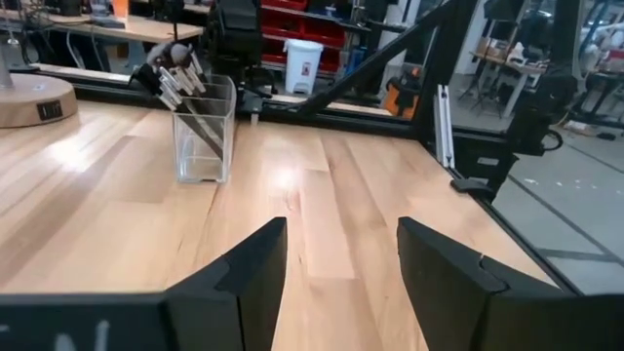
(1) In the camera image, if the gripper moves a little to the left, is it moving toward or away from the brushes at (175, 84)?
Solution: toward
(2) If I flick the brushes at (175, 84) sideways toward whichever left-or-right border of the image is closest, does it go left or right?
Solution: left
